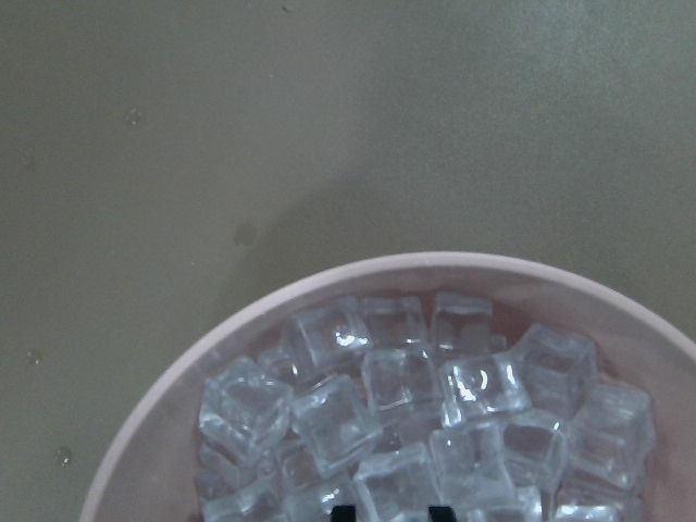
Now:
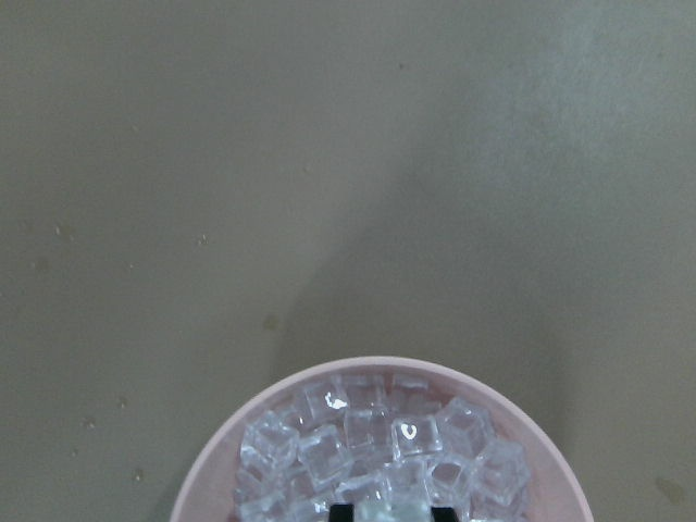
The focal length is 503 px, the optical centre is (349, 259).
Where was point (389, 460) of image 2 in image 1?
[438, 425]
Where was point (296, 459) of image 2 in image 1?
[289, 430]
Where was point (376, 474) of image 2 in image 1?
[419, 449]
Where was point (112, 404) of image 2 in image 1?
[20, 358]
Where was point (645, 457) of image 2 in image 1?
out of view
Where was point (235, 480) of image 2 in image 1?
[196, 462]
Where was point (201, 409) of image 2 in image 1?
[150, 361]
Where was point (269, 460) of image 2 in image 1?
[245, 435]
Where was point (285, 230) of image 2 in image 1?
[259, 93]
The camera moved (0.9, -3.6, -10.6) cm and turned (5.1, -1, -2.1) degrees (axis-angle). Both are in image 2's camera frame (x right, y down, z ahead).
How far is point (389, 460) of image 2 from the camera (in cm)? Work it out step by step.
Match in image 1: (438, 425)
Lens distortion: small
With the camera's turn undone = (438, 425) rotated by (-5.1, 1, 2.1) degrees = (443, 480)
Disparity in x = 443 - 389 = 54 px
Pixels from centre = 443 - 349 = 94 px
Depth = (focal length × move right - pixels from centre × move ahead) / disparity = (503 × 0.9 - 94 × (-10.6)) / 54 = (452.7 - (-996.4)) / 54 = 1449.1 / 54 = 26.8 cm
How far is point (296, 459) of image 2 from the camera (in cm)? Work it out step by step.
Match in image 1: (289, 430)
Lens distortion: small
With the camera's turn undone = (289, 430) rotated by (-5.1, 1, 2.1) degrees = (289, 479)
Disparity in y = 479 - 459 = 20 px
Pixels from centre = 479 - 259 = 220 px
Depth = (focal length × move down - pixels from centre × move ahead) / disparity = (503 × (-3.6) - 220 × (-10.6)) / 20 = (-1810.8 - (-2332)) / 20 = 521.2 / 20 = 26.1 cm
